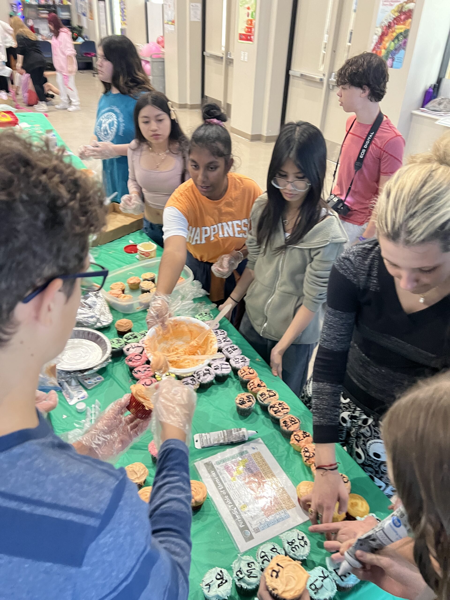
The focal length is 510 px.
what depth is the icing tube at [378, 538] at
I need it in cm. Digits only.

99

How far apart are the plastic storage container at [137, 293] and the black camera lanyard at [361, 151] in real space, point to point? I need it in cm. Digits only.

122

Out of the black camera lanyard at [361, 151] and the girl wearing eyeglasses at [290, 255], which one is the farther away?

black camera lanyard

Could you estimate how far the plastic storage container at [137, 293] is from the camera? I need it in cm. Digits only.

184

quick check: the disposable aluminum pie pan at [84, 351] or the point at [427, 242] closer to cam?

point at [427, 242]

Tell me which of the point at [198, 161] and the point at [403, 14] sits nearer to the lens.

point at [198, 161]

